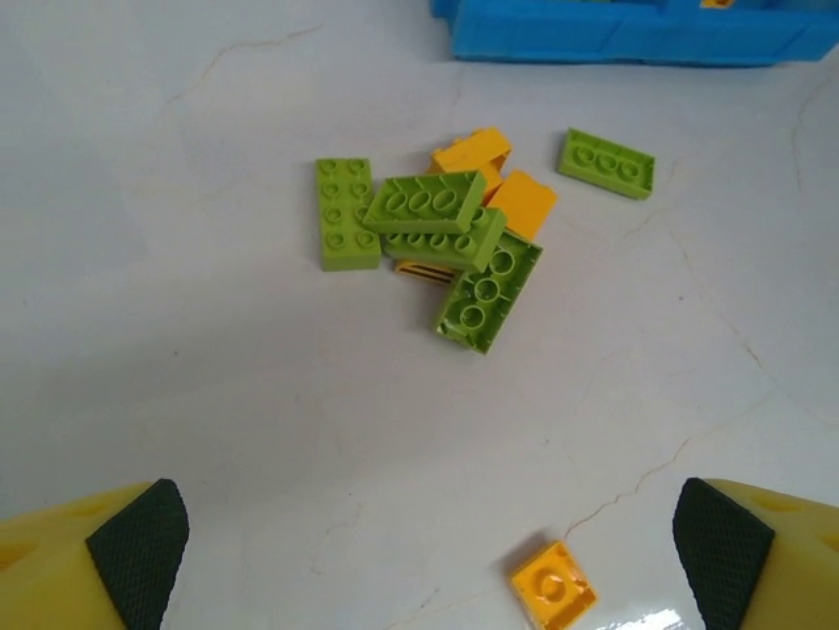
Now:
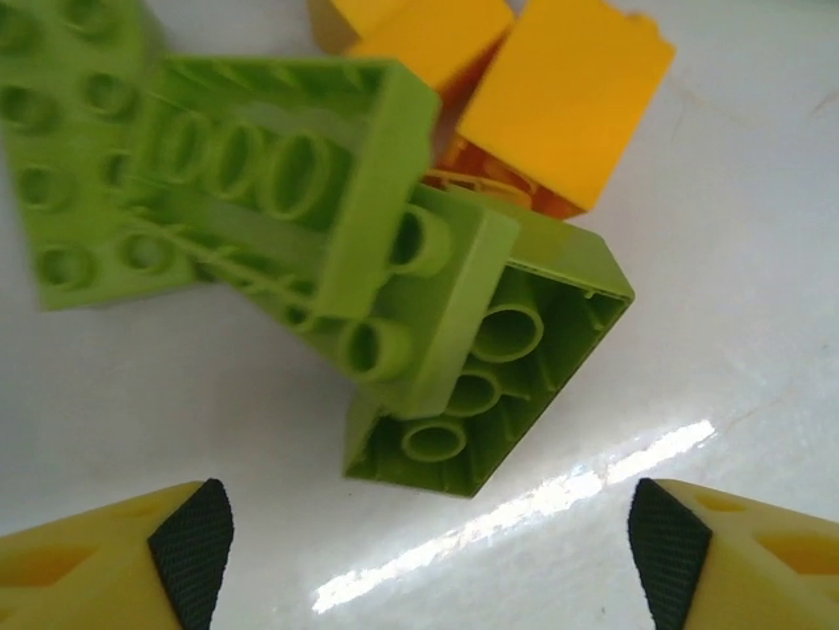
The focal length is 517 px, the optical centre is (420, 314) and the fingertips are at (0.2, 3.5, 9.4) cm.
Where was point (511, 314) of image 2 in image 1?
[505, 254]
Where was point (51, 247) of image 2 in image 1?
[334, 233]
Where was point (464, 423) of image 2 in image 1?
[485, 309]
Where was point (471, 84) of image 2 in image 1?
[488, 201]
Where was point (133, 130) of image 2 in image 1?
[368, 201]
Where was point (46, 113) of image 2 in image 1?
[339, 192]
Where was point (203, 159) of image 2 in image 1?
[406, 203]
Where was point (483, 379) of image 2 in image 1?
[493, 283]
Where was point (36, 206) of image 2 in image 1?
[333, 219]
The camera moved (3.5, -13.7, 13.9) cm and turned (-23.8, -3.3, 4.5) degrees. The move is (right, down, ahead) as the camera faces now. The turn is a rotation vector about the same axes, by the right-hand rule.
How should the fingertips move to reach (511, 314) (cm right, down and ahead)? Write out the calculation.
Same point in image 1: (505, 254)
Lens distortion: small
Without the rotation = (505, 254) rotated by (23.8, 3.3, -4.5) degrees = (537, -1)
Disparity in y = -1 - 314 = -315 px
Pixels from centre = -1 - 314 = -315 px
Depth = (focal length * move down - pixels from centre * move ahead) / disparity = (517 * (-13.7) - (-315) * 13.9) / (-315) = (-7082.9 - (-4378.5)) / (-315) = -2704.4 / (-315) = 8.6 cm
Right of the camera = (x - centre x) * depth / focal length = (511 - 420) * 8.6 / 517 = 1.5 cm
Down from the camera = (y - centre y) * depth / focal length = (314 - 314) * 8.6 / 517 = 0.0 cm
Offset = (right, down, depth) - fingertips = (1.5, 0.0, 8.6) - (0.2, 3.5, 9.4) = (1.3, -3.5, -0.8) cm
Between the fingers? no
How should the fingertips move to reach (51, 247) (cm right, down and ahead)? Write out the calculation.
Same point in image 1: (334, 233)
Lens distortion: small
Without the rotation = (334, 233) rotated by (23.8, 3.3, -4.5) degrees = (336, -8)
Disparity in x = 336 - 51 = 285 px
Pixels from centre = 336 - 420 = -84 px
Depth = (focal length * move right - pixels from centre * move ahead) / disparity = (517 * 3.5 - (-84) * 13.9) / 285 = (1809.5 - (-1167.6)) / 285 = 2977.1 / 285 = 10.4 cm
Right of the camera = (x - centre x) * depth / focal length = (51 - 420) * 10.4 / 517 = -7.4 cm
Down from the camera = (y - centre y) * depth / focal length = (247 - 314) * 10.4 / 517 = -1.3 cm
Offset = (right, down, depth) - fingertips = (-7.4, -1.3, 10.4) - (0.2, 3.5, 9.4) = (-7.6, -4.8, 1.0) cm
Between the fingers? no
